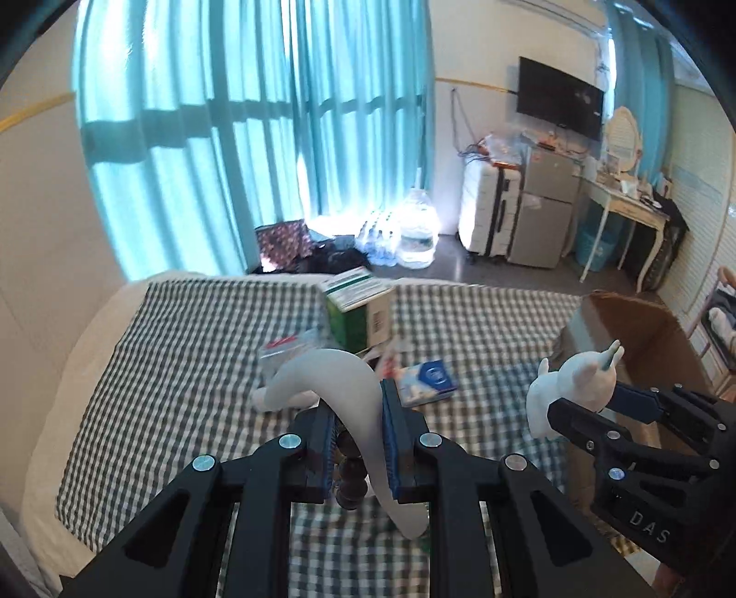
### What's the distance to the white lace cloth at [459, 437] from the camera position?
I can't find the white lace cloth in this picture.

